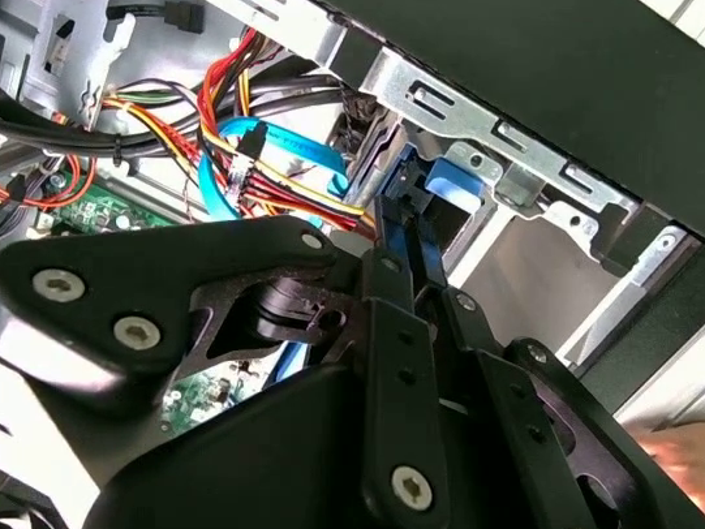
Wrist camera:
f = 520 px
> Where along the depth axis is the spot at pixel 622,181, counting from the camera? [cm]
Approximately 13.3 cm.
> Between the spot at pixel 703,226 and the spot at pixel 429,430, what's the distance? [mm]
Approximately 110 mm.
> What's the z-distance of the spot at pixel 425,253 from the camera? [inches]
Approximately 5.5 in.
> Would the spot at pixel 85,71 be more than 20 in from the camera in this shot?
No.
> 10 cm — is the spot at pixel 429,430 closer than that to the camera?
Yes.
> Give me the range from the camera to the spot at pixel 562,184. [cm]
Approximately 13.9 cm.
